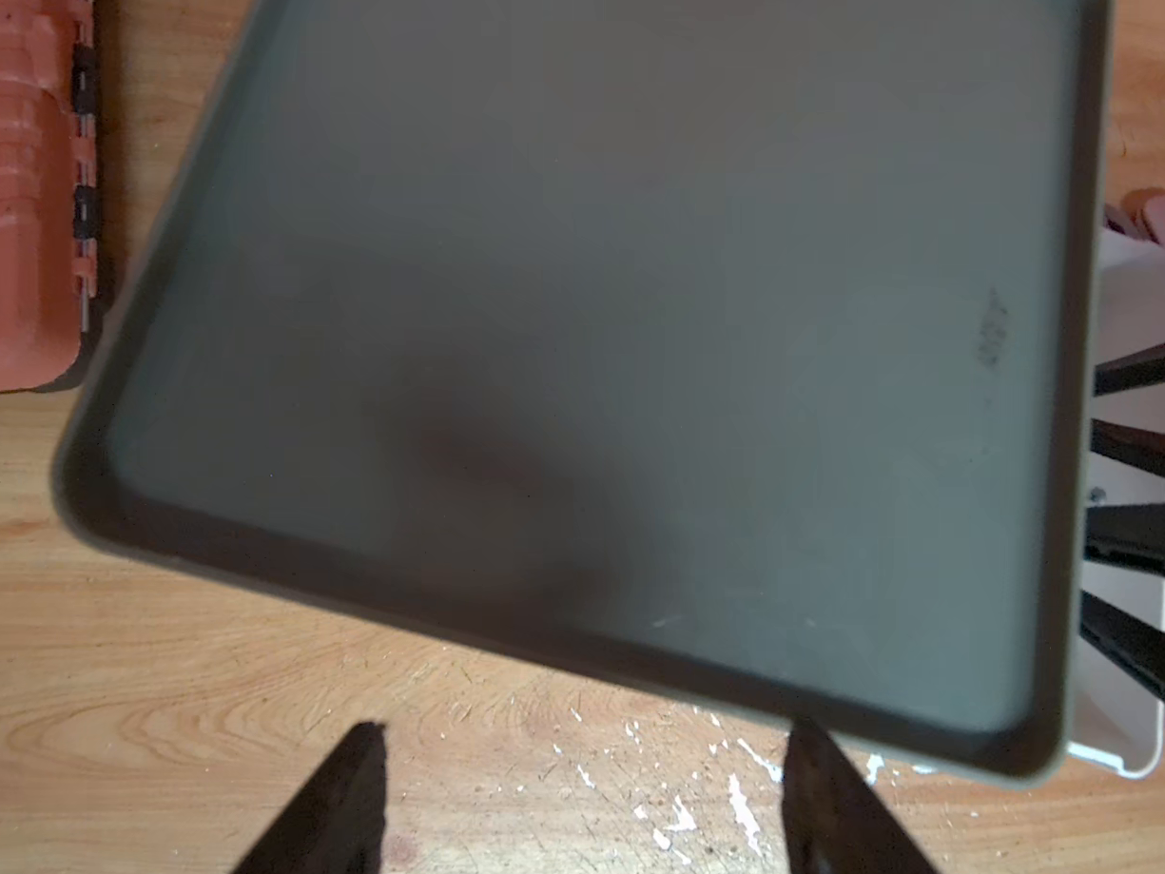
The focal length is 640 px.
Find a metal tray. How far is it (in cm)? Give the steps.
Pixel: (595, 359)
Edge pixels: (200, 129), (1086, 355)
Apparent size = sqrt((1086 - 200)**2 + (355 - 129)**2) = 914 px
True size ~ 20.2 cm
Depth = focal length * true size / apparent size = 640 * 20.2 / 914 = 14.1 cm
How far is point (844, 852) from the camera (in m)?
0.07
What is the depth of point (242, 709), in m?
0.29
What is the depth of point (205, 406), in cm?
12.0
